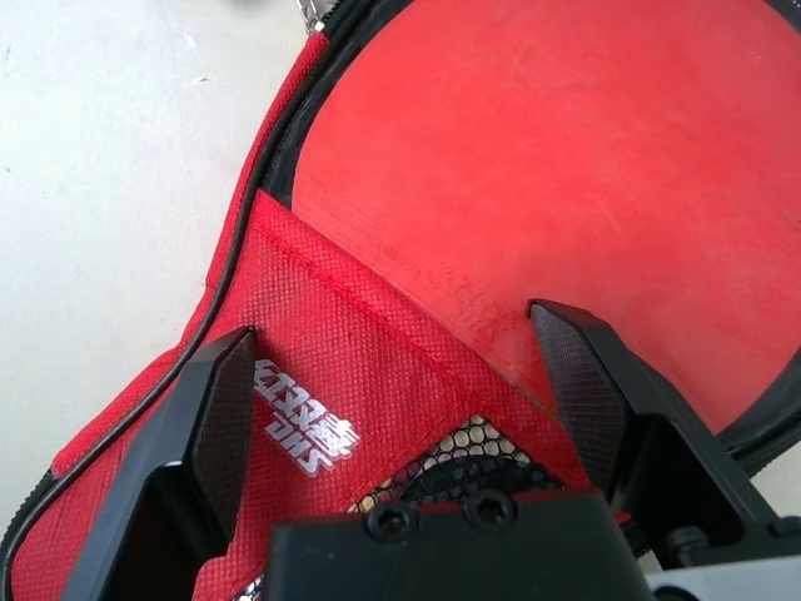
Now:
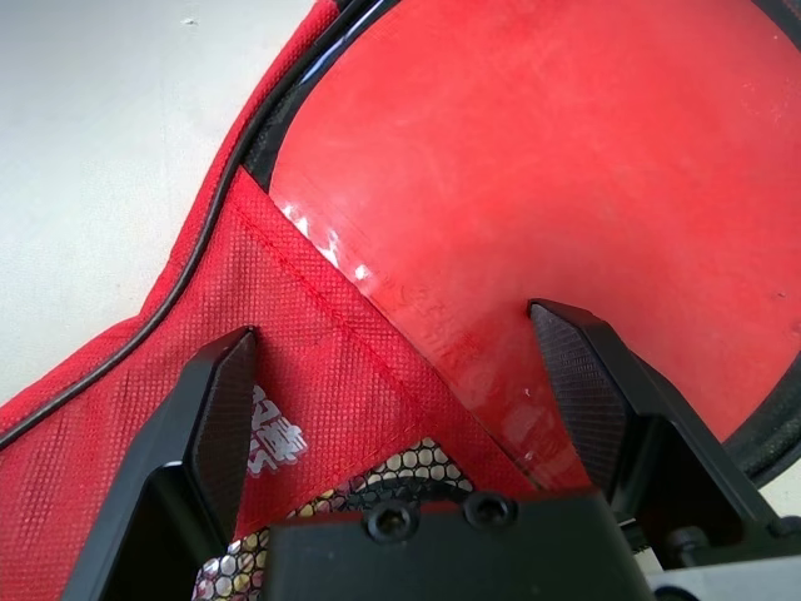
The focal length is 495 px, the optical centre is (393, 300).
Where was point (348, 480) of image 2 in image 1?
[404, 466]
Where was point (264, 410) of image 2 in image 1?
[310, 409]
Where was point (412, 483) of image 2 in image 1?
[468, 463]
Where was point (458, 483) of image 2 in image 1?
[515, 457]
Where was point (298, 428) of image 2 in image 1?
[347, 422]
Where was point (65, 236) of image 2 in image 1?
[111, 282]
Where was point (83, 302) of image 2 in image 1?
[132, 339]
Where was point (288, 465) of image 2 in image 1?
[343, 459]
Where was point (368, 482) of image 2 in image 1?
[425, 467]
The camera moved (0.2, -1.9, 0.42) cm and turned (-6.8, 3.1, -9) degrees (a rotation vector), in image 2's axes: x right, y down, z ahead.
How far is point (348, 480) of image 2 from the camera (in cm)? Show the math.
Same point in image 1: (404, 466)
Lens distortion: small
Corrected for the turn = (404, 466) rotated by (6.8, -3.1, 9) degrees = (357, 401)
Parallax in y = 401 - 480 = -79 px
Pixels from centre = 401 - 300 = 101 px
Depth = (focal length × move down - pixels from centre × move ahead) / parallax = (495 × (-1.9) - 101 × 0.42) / (-79) = (-940.5 - 42.42) / (-79) = -982.92 / (-79) = 12.4 cm
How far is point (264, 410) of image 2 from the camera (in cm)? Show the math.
Same point in image 1: (310, 409)
Lens distortion: small
Corrected for the turn = (310, 409) rotated by (6.8, -3.1, 9) degrees = (273, 334)
Parallax in y = 334 - 410 = -76 px
Pixels from centre = 334 - 300 = 34 px
Depth = (focal length × move down - pixels from centre × move ahead) / parallax = (495 × (-1.9) - 34 × 0.42) / (-76) = (-940.5 - 14.28) / (-76) = -954.78 / (-76) = 12.6 cm
